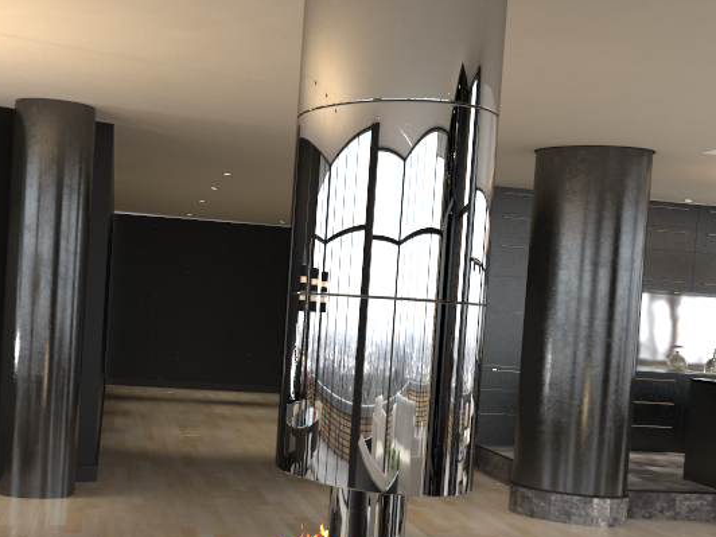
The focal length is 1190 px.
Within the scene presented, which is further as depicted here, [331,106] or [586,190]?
[586,190]

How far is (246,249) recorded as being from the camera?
19.3 m

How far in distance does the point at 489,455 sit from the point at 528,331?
97.8 inches

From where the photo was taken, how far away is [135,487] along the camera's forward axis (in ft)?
29.0

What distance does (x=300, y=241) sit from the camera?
3.90 m

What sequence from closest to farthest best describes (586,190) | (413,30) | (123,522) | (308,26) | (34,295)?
(413,30) < (308,26) < (123,522) < (34,295) < (586,190)

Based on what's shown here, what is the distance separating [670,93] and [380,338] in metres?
3.61

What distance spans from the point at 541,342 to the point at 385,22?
5.42 m

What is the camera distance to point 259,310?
1934cm

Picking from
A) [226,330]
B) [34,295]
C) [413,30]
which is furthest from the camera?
[226,330]

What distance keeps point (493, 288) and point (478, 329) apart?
312 inches

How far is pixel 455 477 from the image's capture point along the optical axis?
361 centimetres

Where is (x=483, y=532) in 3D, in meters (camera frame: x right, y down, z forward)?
(0.85, 1.79, 7.95)

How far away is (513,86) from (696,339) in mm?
6861

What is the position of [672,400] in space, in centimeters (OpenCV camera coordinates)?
(316, 133, 1191)

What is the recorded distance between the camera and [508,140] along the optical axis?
867 cm

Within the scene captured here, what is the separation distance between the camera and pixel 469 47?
3614 mm

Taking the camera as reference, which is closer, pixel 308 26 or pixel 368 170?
pixel 368 170

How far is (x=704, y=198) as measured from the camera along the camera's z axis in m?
11.5

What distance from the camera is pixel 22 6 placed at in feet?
18.3

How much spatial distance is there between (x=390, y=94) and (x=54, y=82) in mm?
4446

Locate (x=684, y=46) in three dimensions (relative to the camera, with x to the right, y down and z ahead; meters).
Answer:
(1.48, -1.00, 5.51)

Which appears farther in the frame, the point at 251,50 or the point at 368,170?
the point at 251,50
